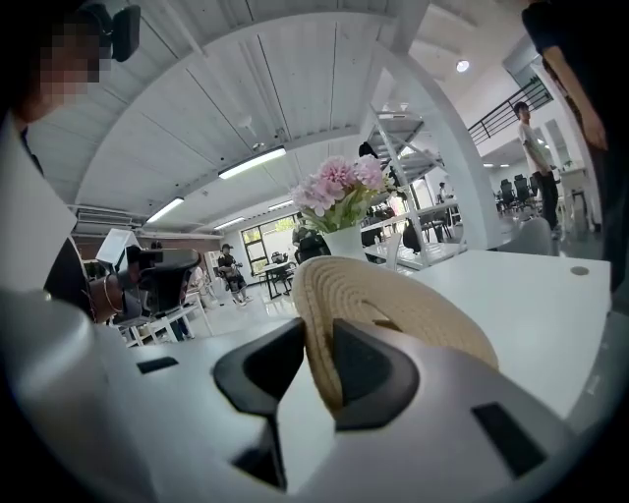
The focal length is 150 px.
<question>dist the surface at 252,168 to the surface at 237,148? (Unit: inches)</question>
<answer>27.3in.</answer>
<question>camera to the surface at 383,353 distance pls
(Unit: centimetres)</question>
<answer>6.4cm.</answer>
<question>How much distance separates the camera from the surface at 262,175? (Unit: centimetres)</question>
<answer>305.5cm.</answer>
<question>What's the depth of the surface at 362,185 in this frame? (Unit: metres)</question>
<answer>0.192m.</answer>
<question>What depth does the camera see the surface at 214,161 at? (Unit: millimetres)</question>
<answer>2011mm.</answer>
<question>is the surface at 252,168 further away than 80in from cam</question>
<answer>Yes.</answer>
